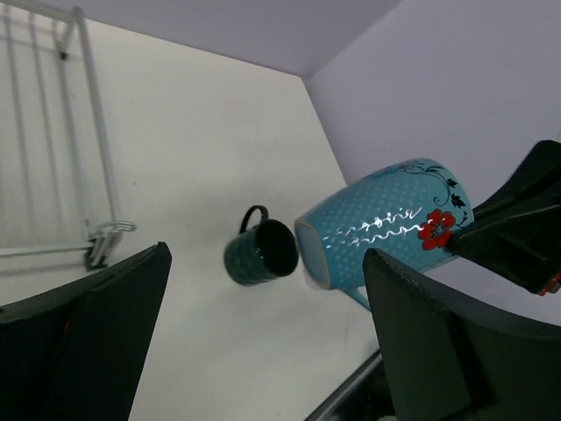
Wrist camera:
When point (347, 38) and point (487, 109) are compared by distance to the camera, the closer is point (487, 109).
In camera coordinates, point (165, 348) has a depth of 16.9 inches.
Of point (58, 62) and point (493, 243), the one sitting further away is point (58, 62).
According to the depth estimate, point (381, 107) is 33.6 inches from the camera.
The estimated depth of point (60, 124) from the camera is 17.4 inches.
